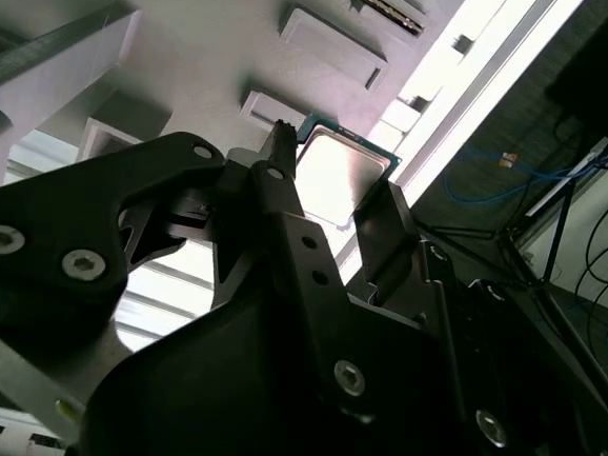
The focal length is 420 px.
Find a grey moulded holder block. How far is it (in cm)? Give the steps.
Pixel: (305, 30)
Edge pixels: (287, 20), (383, 77)
Span in pixels = √((383 - 287)² + (77 - 20)²) = 112 px
Physical span ≈ 5.8 cm
Depth = focal length · physical span / span in pixels = 420 · 5.8 / 112 = 21.8 cm
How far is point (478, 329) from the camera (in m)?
0.09
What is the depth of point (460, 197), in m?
1.33
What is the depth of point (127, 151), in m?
0.10
